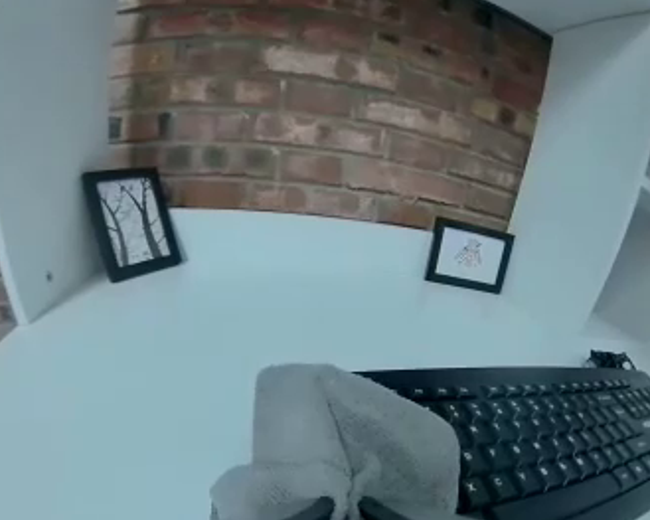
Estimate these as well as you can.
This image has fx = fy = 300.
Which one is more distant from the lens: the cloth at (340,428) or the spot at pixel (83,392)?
My answer is the spot at pixel (83,392).
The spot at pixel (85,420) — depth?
Maybe 151 mm.
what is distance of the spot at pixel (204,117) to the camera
I'd estimate 504 mm.
